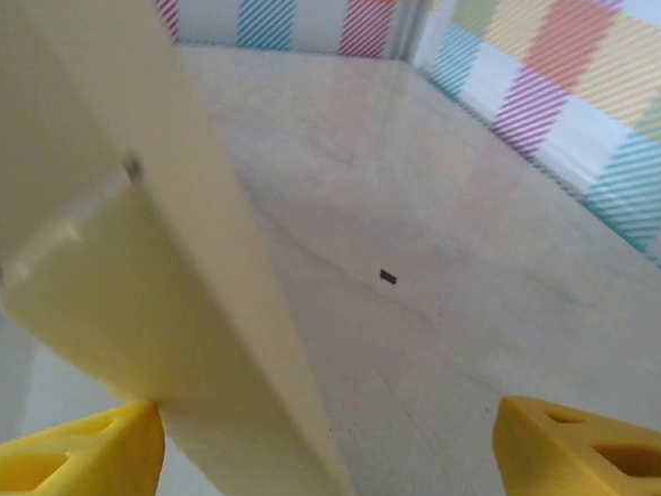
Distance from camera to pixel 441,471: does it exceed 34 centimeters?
no
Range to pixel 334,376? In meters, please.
0.256 meters
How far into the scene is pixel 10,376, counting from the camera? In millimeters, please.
216 millimeters
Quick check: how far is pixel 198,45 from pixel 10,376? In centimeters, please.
53.8 centimeters
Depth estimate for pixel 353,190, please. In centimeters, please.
41.3 centimeters
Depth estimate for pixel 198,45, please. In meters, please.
0.626 meters
